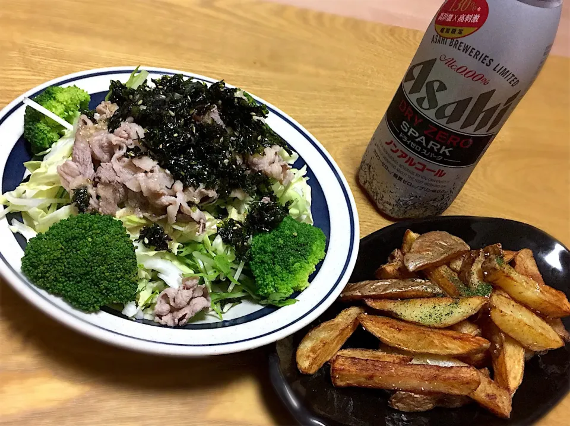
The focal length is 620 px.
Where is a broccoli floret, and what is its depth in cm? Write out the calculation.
Pixel: (84, 262)
Endpoints: (25, 251), (137, 270)
Size in the image = sqrt((137 - 25)**2 + (270 - 251)**2) = 114 px
Actual size ~ 6.0 cm
Depth = focal length * actual size / size in the image = 620 * 6.0 / 114 = 32.6 cm
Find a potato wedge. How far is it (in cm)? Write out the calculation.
Pixel: (403, 377)
Endpoints: (331, 371), (480, 381)
Size in the image = sqrt((480 - 331)**2 + (381 - 371)**2) = 149 px
Actual size ~ 8.5 cm
Depth = focal length * actual size / size in the image = 620 * 8.5 / 149 = 35.4 cm
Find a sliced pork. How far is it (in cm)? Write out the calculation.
Pixel: (181, 302)
Endpoints: (154, 320), (205, 287)
Size in the image = sqrt((205 - 154)**2 + (320 - 287)**2) = 61 px
Actual size ~ 3.4 cm
Depth = focal length * actual size / size in the image = 620 * 3.4 / 61 = 34.6 cm
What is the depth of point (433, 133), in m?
0.43
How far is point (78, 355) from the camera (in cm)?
35.0
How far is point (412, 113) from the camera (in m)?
0.43
